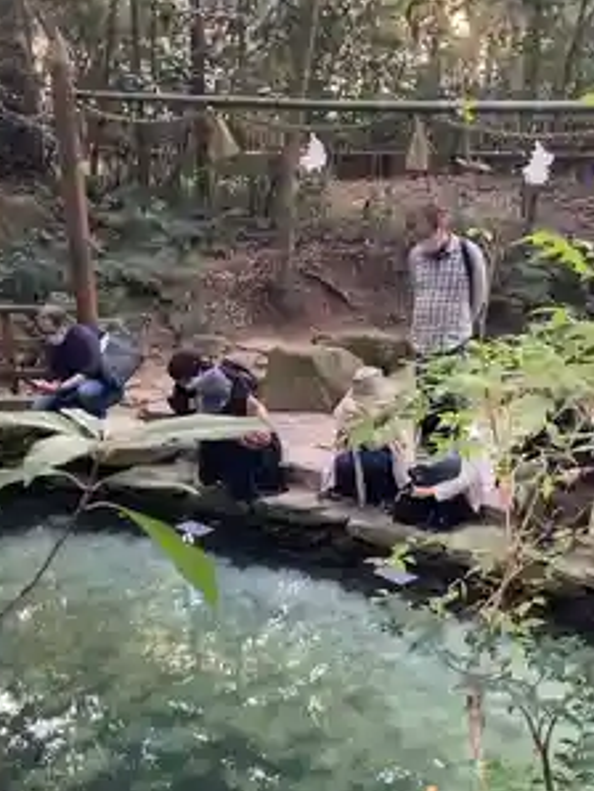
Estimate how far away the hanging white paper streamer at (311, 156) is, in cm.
644.5
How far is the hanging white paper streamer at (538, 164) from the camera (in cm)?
593.8
